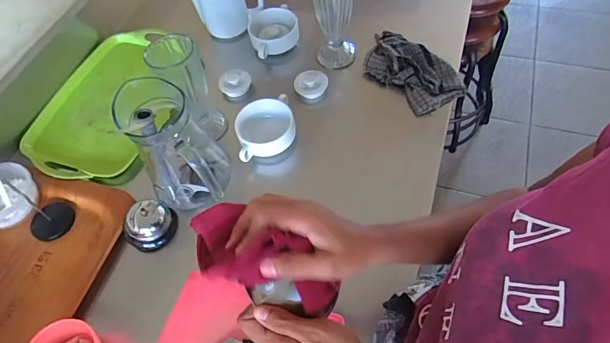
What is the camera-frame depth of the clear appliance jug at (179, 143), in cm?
61.5
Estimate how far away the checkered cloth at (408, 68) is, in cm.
78.5
